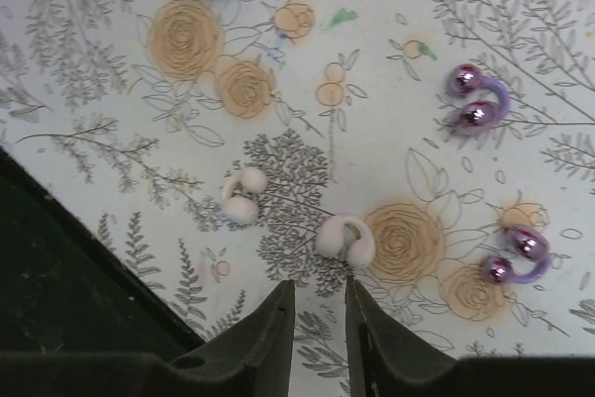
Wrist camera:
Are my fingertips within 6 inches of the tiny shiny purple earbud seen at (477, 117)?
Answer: yes
